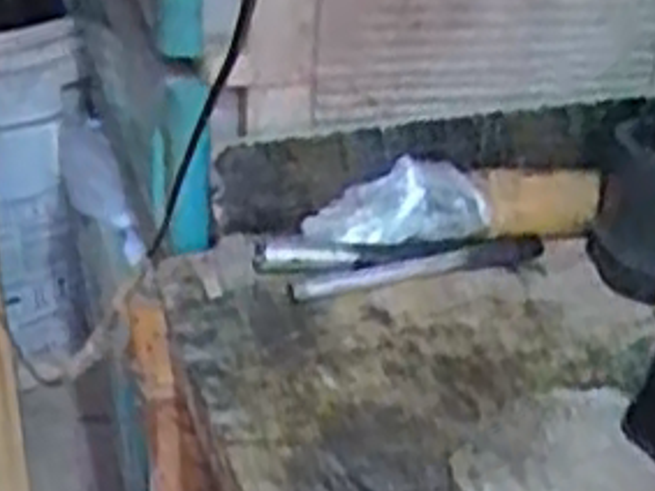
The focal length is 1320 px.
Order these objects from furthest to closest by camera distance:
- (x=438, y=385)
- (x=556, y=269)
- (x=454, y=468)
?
(x=556, y=269) > (x=438, y=385) > (x=454, y=468)

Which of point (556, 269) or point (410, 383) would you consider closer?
point (410, 383)

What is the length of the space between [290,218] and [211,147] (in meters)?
0.077

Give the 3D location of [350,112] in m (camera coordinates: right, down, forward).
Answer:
(0.017, -0.096, 0.960)

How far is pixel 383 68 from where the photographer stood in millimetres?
965

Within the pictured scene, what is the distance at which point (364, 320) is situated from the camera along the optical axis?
83.6 cm

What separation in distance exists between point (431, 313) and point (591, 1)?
0.963ft

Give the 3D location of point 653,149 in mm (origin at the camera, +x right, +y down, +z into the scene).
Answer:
(207, -61, 847)

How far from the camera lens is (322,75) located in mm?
969

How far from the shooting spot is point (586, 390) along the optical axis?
2.508 ft

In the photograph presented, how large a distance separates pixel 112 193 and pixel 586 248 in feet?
1.634

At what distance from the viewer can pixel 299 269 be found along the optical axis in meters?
0.882

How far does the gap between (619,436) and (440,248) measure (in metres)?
0.231

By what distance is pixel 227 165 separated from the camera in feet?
3.107

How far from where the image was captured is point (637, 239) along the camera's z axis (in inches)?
33.61

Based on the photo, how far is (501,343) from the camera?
2.687 ft

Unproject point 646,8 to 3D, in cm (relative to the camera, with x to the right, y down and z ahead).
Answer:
(23.5, -17.4, 98.4)

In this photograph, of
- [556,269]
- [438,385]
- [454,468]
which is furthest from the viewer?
[556,269]

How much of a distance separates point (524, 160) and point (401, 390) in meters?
0.281

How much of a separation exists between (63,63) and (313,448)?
3.534ft

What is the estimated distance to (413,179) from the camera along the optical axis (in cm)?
93.0

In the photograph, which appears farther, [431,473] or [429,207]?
[429,207]
